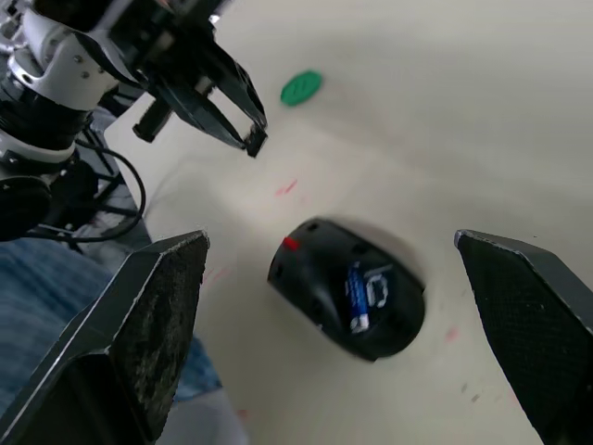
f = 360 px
Does the surface at (561,360) sit beyond the 3 centimetres mark from the camera? -> yes
I want to know how far the surface at (61,73) is from the camera. A rough figure will do. Say it as you would aloud. -> twenty-five centimetres
Range to the surface at (228,205)? A rough figure will do. Say it as you would aloud. -> thirty-four centimetres
Which has the lower depth value, the surface at (28,111) or the surface at (359,310)? -> the surface at (359,310)
What distance is the surface at (20,41) from the camera at? A rough figure will do. Say it as you would aloud. -> twenty-four centimetres
What's the z-distance of the surface at (53,44) from the camera? A rough figure will do. Say it as you would aloud. -> twenty-four centimetres
